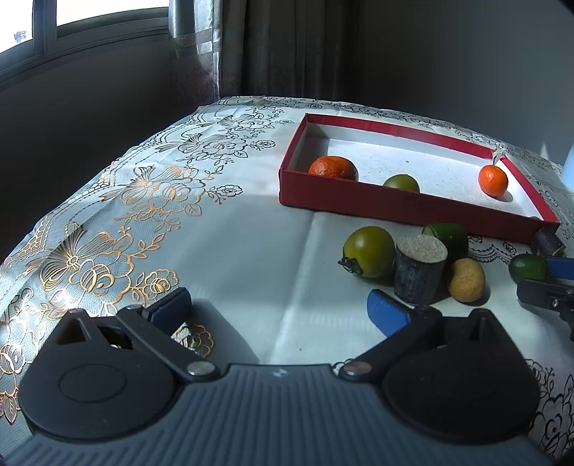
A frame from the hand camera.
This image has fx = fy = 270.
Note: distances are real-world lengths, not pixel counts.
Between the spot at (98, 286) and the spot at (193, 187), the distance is 135 millimeters.
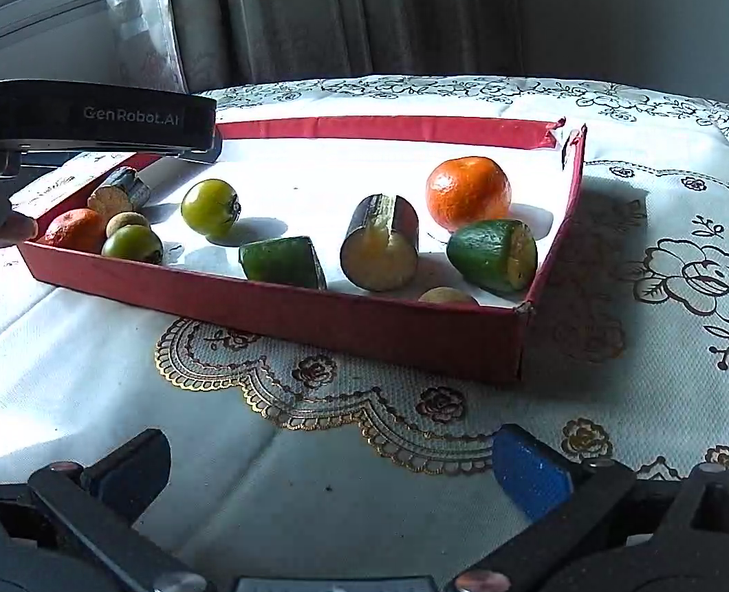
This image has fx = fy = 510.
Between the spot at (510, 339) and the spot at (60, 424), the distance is 181 millimeters.
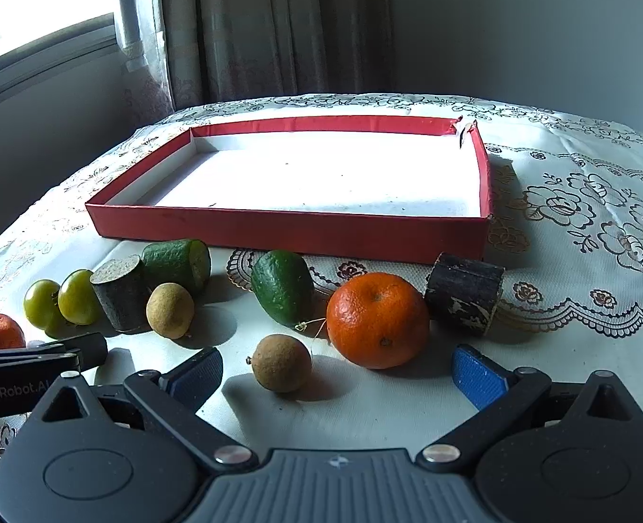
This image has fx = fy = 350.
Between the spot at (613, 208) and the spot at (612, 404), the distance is 264 millimeters.
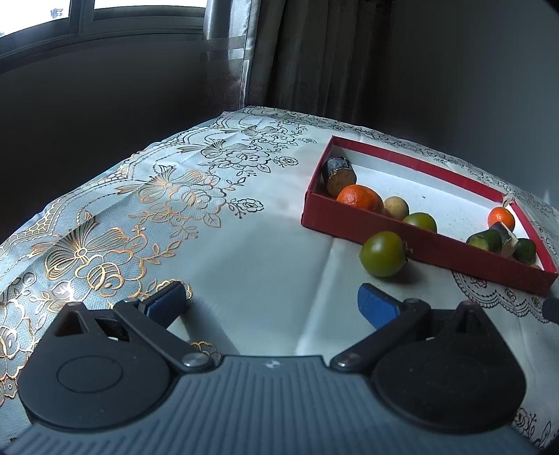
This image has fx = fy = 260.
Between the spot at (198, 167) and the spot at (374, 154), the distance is 235 millimeters.
